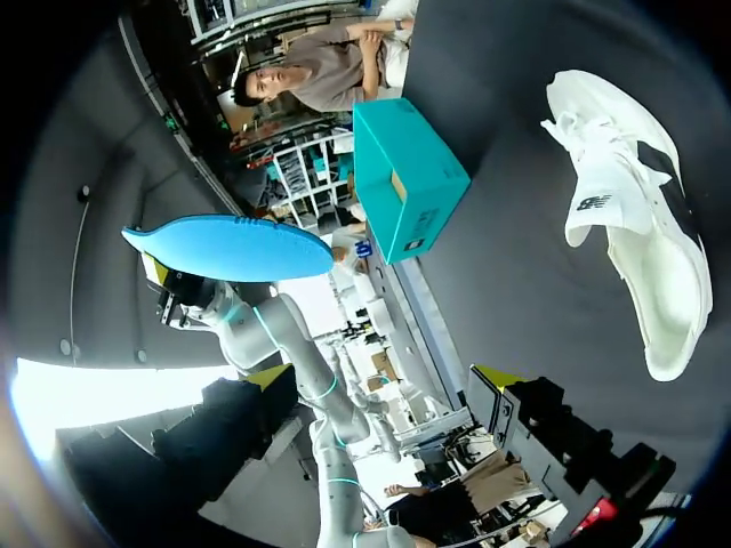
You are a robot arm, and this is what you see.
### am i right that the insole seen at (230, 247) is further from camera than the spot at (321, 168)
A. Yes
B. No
B. No

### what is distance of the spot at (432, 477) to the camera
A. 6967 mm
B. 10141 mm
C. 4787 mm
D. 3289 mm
D. 3289 mm

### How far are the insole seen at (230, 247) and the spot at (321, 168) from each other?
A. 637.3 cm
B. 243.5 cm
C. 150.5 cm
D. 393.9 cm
D. 393.9 cm

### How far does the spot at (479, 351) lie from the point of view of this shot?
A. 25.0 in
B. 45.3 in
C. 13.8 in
A. 25.0 in

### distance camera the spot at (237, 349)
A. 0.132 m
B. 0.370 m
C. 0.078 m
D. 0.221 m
B. 0.370 m

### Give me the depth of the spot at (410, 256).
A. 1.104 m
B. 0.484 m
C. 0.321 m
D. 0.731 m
D. 0.731 m

